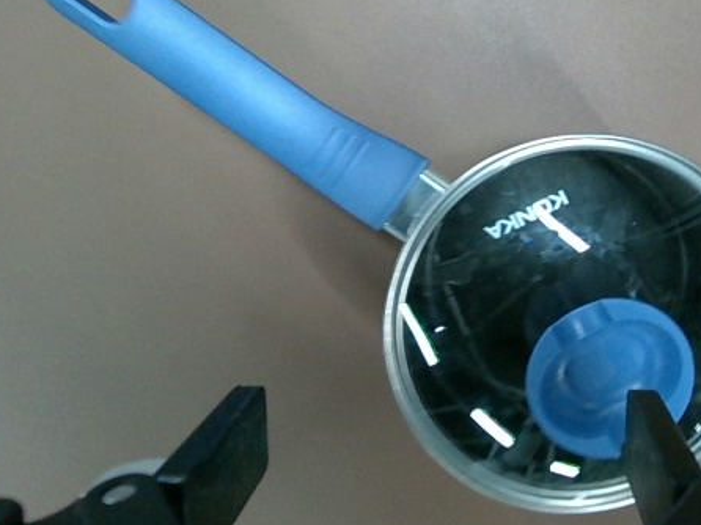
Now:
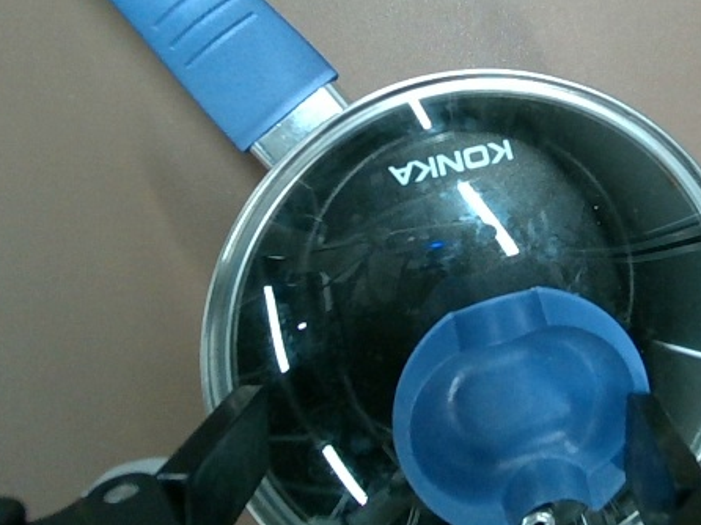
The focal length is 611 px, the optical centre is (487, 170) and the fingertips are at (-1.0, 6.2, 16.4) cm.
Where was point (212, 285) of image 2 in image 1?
[384, 324]
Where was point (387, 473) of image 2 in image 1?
[526, 423]
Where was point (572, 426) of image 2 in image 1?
[645, 379]
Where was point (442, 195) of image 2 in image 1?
[525, 239]
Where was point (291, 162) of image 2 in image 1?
[417, 238]
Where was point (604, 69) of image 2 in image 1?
[626, 79]
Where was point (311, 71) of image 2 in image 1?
[412, 165]
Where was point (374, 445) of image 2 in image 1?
[517, 411]
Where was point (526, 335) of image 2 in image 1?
[601, 329]
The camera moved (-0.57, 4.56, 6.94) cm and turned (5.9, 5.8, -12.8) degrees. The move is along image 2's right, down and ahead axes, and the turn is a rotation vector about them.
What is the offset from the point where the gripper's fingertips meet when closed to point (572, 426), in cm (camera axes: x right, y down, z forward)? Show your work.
In image 1: (645, 379)
Lens distortion: small
Without the rotation = (645, 379) rotated by (-5.9, -5.8, 12.8) degrees = (528, 472)
Parallax in y = 472 - 426 = 46 px
Pixels from centre = 472 - 170 = 302 px
Depth = (focal length · move down - pixels from centre · move ahead) / parallax = (611 · 4.56 - 302 · 6.94) / 46 = (2786.16 - 2095.88) / 46 = 690.28 / 46 = 15.0 cm
Right of the camera = (x - centre x) · depth / focal length = (572 - 487) · 15.0 / 611 = 2.1 cm
Down from the camera = (y - centre y) · depth / focal length = (426 - 170) · 15.0 / 611 = 6.3 cm
From the fingertips = (right, down, depth) - fingertips = (2.1, 6.3, 15.0) - (-1.0, 6.2, 16.4) = (3.1, 0.1, -1.4) cm
Between the fingers? maybe
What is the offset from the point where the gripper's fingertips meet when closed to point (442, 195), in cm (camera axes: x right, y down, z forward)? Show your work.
In image 1: (525, 239)
Lens distortion: small
Without the rotation = (525, 239) rotated by (-5.9, -5.8, 12.8) degrees = (440, 303)
Parallax in y = 303 - 195 = 108 px
Pixels from centre = 303 - 170 = 133 px
Depth = (focal length · move down - pixels from centre · move ahead) / parallax = (611 · 4.56 - 133 · 6.94) / 108 = (2786.16 - 923.02) / 108 = 1863.14 / 108 = 17.3 cm
Right of the camera = (x - centre x) · depth / focal length = (442 - 487) · 17.3 / 611 = -1.3 cm
Down from the camera = (y - centre y) · depth / focal length = (195 - 170) · 17.3 / 611 = 0.7 cm
From the fingertips = (right, down, depth) - fingertips = (-1.3, 0.7, 17.3) - (-1.0, 6.2, 16.4) = (-0.3, -5.5, 0.9) cm
Between the fingers? no
